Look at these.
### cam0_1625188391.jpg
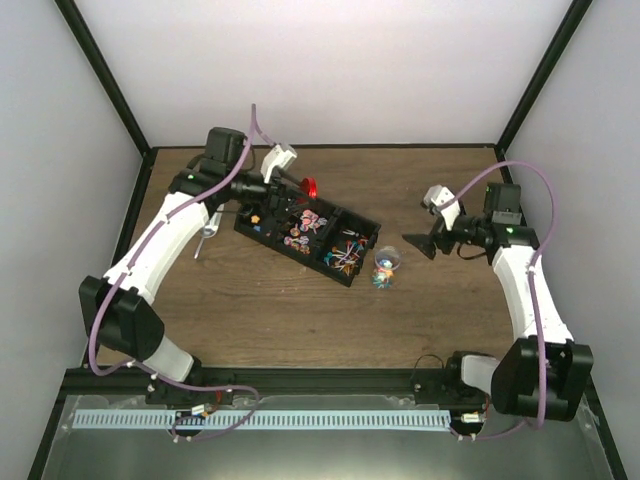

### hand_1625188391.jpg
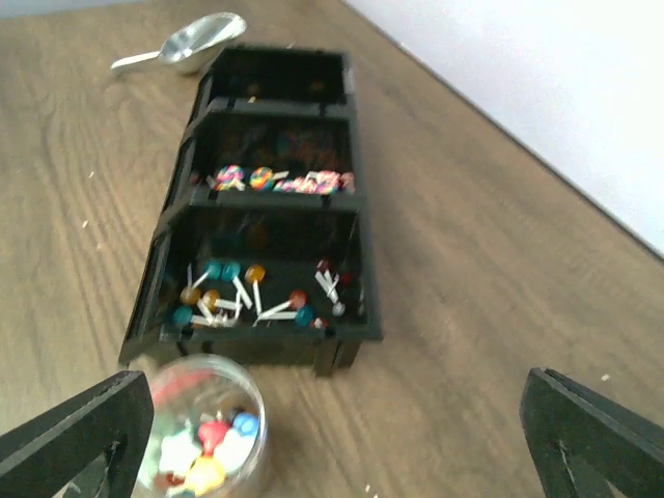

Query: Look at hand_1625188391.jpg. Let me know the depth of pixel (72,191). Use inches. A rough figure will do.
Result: 16 inches
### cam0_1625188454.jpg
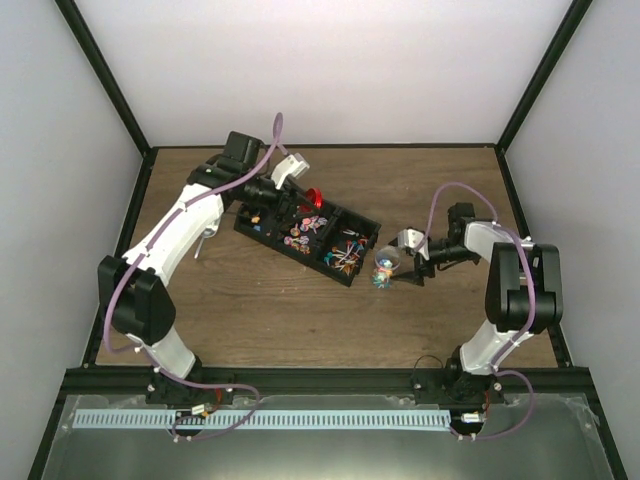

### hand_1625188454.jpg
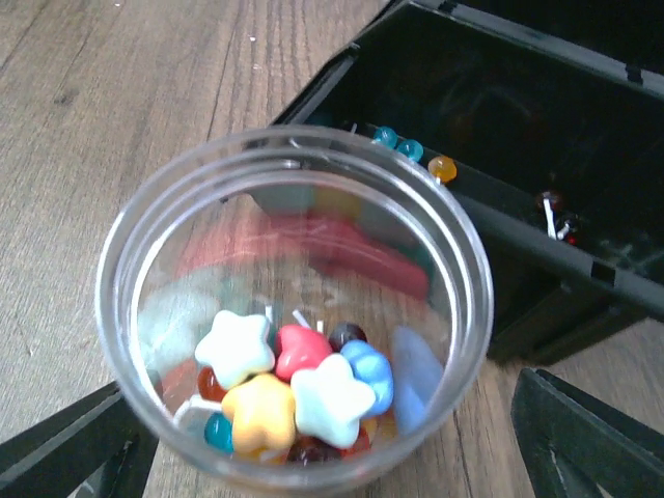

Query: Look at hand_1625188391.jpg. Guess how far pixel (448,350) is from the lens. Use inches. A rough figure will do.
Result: 14 inches
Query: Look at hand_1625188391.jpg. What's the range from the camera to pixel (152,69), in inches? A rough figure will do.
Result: 22 inches
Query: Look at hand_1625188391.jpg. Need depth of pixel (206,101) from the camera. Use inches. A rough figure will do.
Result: 18 inches
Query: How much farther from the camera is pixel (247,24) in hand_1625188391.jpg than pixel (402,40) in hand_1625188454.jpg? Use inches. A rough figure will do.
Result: 18 inches
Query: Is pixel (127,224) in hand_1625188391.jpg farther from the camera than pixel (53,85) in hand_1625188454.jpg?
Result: Yes
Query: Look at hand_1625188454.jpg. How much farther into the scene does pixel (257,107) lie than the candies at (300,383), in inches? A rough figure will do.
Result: 6 inches
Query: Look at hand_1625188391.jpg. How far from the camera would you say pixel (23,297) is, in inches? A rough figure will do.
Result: 13 inches
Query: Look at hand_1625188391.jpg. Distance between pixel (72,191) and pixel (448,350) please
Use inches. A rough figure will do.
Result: 16 inches
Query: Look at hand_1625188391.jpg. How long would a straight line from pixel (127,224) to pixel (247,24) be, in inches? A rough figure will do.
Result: 17 inches
